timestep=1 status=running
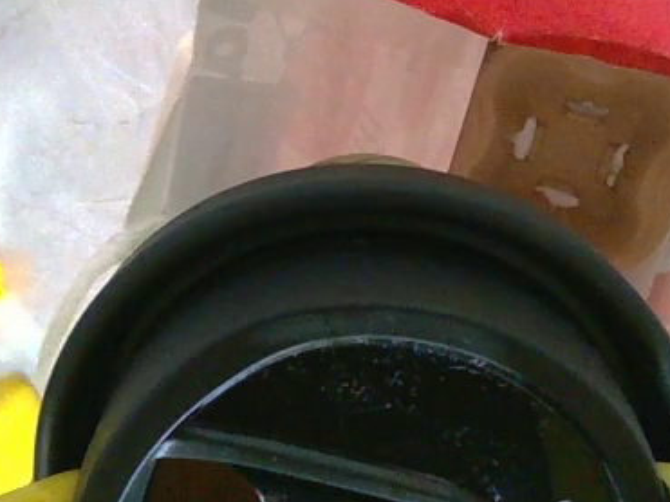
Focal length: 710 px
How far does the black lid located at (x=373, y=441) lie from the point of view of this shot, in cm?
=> Roughly 8 cm.
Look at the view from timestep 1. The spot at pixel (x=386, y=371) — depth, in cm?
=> Roughly 8 cm.
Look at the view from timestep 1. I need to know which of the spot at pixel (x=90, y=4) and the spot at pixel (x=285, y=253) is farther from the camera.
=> The spot at pixel (x=90, y=4).
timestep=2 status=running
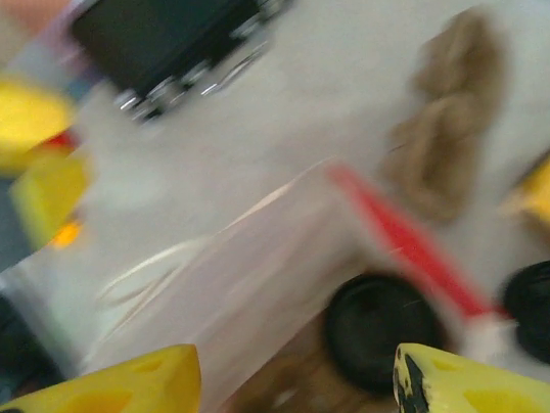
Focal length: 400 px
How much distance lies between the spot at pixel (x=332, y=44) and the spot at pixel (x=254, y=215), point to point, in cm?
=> Roughly 41 cm.
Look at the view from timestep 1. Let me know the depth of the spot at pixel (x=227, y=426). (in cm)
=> Roughly 8 cm.
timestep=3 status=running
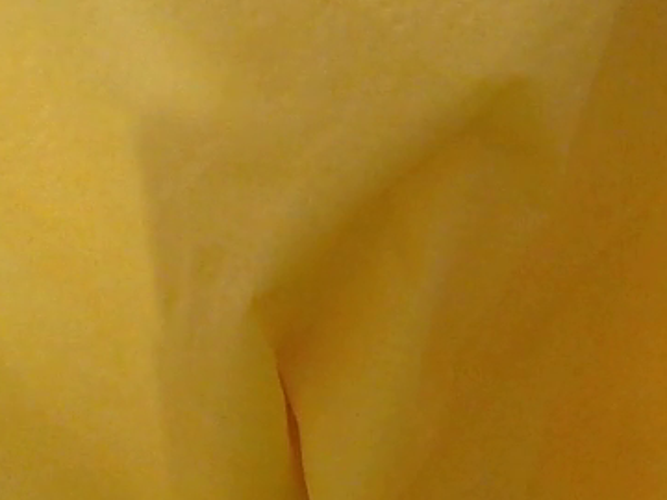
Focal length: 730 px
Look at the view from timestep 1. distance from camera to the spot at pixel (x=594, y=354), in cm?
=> Roughly 8 cm.
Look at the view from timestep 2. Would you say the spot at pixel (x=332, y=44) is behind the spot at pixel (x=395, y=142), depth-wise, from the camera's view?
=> Yes.
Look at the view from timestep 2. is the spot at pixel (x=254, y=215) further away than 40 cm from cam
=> No.
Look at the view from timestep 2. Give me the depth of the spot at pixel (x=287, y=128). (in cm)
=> Roughly 51 cm.
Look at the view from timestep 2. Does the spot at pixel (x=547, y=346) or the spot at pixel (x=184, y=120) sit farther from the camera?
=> The spot at pixel (x=184, y=120).
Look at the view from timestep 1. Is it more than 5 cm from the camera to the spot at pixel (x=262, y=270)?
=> Yes.
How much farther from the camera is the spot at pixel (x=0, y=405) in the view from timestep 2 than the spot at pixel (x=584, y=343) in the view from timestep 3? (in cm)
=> 35 cm.
